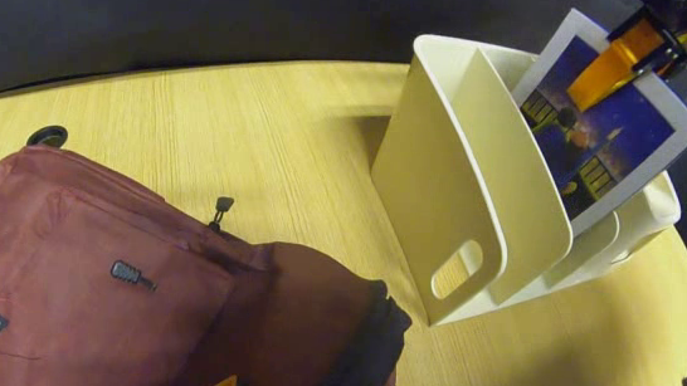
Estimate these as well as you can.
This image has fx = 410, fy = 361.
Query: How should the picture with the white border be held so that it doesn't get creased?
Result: Gently, by its edges
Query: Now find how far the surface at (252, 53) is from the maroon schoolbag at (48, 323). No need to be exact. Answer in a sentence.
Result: distance from the maroon schoolbag at (48, 323) to the surface at (252, 53) is roughly 18 in
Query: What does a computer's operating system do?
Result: It manages the computer's hardware and lets other programs run.
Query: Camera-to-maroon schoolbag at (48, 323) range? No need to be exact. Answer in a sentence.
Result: Measured from the camera, the maroon schoolbag at (48, 323) is 9 in away.
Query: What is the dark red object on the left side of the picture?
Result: A backpack
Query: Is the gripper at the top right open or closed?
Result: Closed on the picture
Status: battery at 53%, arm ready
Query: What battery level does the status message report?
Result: 53%
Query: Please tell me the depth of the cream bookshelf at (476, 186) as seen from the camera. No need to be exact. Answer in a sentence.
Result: The cream bookshelf at (476, 186) has a depth from the camera of 12 in.
